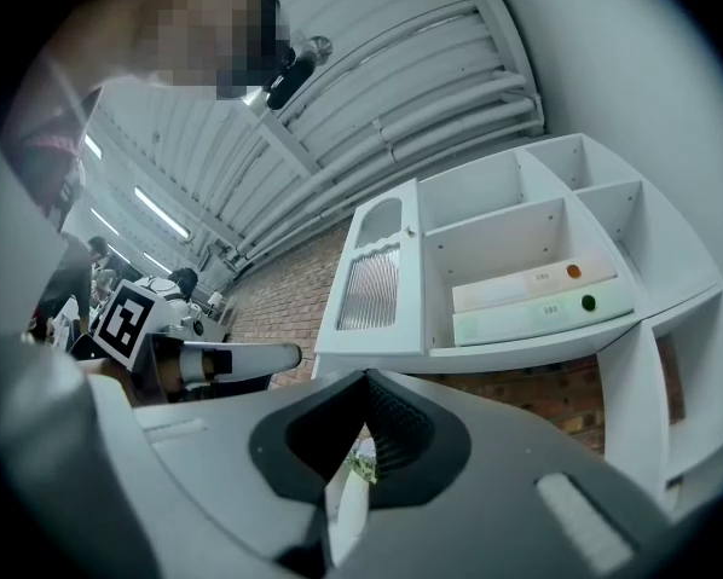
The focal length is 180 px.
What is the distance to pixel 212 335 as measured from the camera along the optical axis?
5.815ft

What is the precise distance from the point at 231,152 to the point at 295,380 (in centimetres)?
222.9

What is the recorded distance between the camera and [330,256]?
1388 millimetres

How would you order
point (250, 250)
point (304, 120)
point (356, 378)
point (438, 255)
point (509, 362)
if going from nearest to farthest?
1. point (356, 378)
2. point (509, 362)
3. point (438, 255)
4. point (304, 120)
5. point (250, 250)

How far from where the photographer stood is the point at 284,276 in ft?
5.682

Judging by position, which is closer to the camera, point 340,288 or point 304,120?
point 340,288

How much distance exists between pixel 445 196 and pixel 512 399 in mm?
747

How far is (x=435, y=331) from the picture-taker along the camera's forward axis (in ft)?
1.314

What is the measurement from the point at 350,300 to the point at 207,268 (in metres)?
3.959

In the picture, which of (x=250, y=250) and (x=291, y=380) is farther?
(x=250, y=250)

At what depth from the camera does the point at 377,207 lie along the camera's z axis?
70.7 cm

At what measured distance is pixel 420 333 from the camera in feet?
1.095

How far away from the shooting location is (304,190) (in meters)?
1.378

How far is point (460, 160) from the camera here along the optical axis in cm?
100.0

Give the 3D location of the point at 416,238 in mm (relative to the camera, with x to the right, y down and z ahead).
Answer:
(147, -136, 465)

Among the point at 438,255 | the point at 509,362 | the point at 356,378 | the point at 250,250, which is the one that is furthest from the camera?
the point at 250,250

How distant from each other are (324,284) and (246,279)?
2.155 m

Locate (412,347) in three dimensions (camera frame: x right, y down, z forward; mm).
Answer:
(96, 109, 327)

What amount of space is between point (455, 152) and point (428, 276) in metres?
1.099

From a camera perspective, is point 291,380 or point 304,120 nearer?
point 291,380

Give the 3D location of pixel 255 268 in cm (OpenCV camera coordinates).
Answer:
(-166.1, -31.5, 265.5)

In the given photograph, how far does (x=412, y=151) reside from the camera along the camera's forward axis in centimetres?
98.5

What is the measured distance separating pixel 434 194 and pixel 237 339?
6.909 ft
